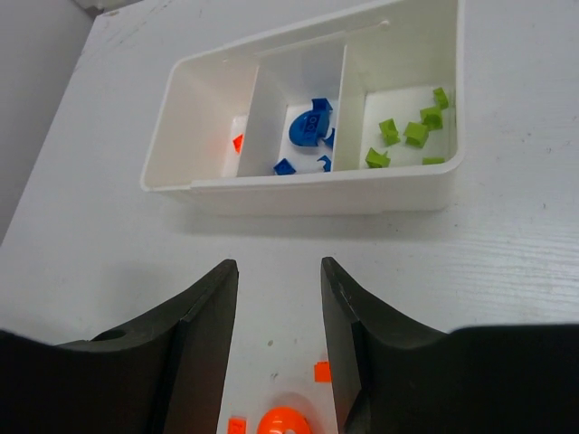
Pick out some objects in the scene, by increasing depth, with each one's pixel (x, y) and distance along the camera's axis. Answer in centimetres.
- small green block: [431, 117], 29.4 cm
- small green block: [417, 134], 29.4 cm
- small green block: [441, 97], 29.9 cm
- small green block: [374, 159], 30.4 cm
- small green block: [390, 133], 30.6 cm
- small blue block: [312, 126], 33.8 cm
- blue round object: [302, 131], 34.5 cm
- small blue block: [283, 167], 35.2 cm
- white divided bin: [221, 143], 40.5 cm

